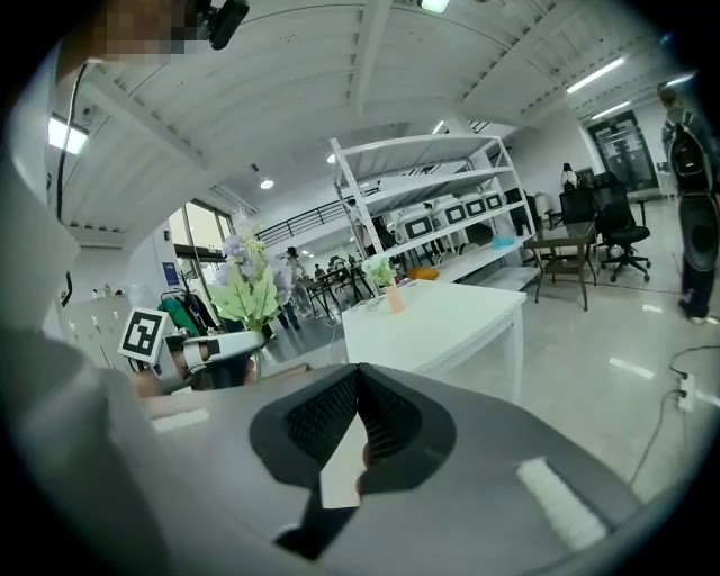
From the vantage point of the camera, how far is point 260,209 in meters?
5.748

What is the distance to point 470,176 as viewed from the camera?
1270mm

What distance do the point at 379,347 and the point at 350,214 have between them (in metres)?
1.514

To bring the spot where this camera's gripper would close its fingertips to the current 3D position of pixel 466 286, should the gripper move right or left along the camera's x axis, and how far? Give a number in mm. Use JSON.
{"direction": "right", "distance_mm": 488}

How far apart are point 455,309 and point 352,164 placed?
1441mm

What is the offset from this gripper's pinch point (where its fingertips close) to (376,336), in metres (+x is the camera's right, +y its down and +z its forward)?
(0.061, 0.148, 0.518)

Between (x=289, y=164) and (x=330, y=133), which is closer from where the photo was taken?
(x=330, y=133)

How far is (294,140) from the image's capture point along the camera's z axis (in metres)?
1.567

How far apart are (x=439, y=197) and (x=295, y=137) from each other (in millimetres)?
1869

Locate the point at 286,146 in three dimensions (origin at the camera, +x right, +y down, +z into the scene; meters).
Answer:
(-0.893, -1.615, 1.603)

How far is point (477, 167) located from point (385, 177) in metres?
1.390

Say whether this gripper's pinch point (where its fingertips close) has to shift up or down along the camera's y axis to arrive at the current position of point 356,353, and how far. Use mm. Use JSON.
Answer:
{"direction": "down", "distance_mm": 187}

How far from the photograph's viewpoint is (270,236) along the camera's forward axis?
237.44 inches

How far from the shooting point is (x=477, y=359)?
3.980 feet

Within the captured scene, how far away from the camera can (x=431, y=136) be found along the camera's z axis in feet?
3.890

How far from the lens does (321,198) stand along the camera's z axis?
603.7 centimetres

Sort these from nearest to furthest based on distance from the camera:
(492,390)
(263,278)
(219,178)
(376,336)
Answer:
(263,278) → (376,336) → (492,390) → (219,178)

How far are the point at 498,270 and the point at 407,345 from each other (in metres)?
2.572

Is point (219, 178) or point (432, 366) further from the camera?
point (219, 178)

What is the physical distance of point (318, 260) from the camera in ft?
21.125

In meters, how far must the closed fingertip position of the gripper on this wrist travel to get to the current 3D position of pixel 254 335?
0.158

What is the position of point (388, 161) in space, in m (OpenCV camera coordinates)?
(0.268, -1.226, 1.494)

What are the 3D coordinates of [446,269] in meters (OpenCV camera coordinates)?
(0.832, -0.139, 1.591)

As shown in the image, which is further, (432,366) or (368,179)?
(368,179)

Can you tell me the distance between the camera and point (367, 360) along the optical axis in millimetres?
493

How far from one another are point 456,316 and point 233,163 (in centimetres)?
248.6

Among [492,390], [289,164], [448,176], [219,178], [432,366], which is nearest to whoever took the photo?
[432,366]
